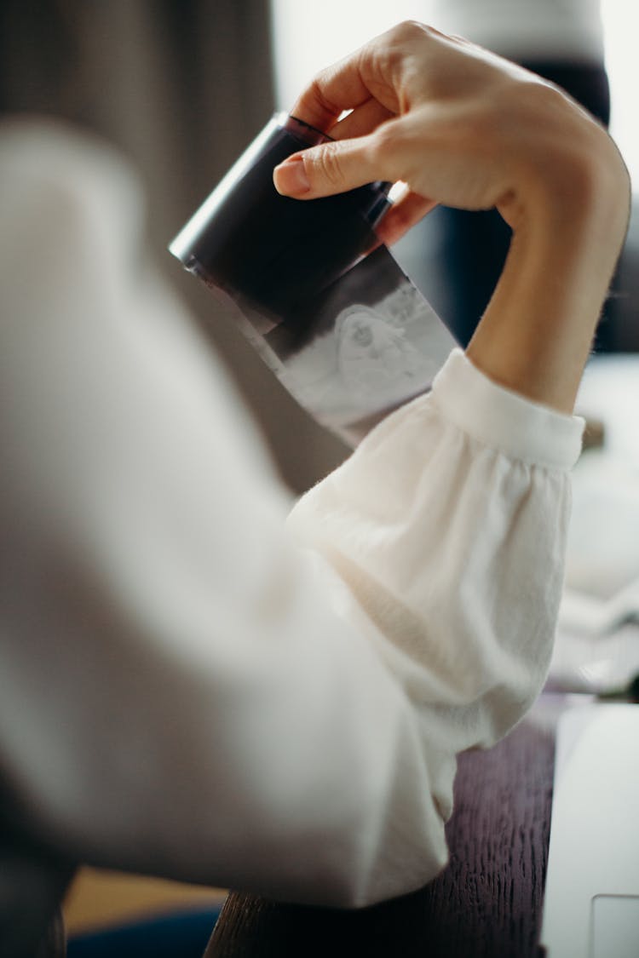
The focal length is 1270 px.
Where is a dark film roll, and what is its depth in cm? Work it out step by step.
Position in the image: (277, 229)
Opposite edges: (185, 263), (388, 186)
Apparent size = sqrt((388 - 185)^2 + (263 - 186)^2) = 217 px
Actual size ≈ 10.3 cm
Depth = focal length * actual size / apparent size = 1270 * 10.3 / 217 = 60.3 cm
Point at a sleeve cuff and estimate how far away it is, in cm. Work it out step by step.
Position in the image: (505, 415)
Opposite edges: (436, 377), (578, 456)
Apparent size = sqrt((578 - 436)^2 + (456 - 377)^2) = 162 px
Actual size ≈ 6.7 cm
Depth = focal length * actual size / apparent size = 1270 * 6.7 / 162 = 52.5 cm
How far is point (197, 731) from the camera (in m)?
0.474
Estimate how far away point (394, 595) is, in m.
0.516
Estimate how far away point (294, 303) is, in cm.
61.5
